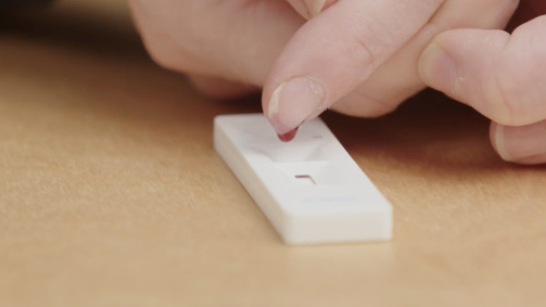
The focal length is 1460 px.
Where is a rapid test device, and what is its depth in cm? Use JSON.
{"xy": [303, 181], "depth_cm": 29.3}
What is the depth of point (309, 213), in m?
0.274
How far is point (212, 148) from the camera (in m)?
0.330
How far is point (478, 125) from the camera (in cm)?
35.3
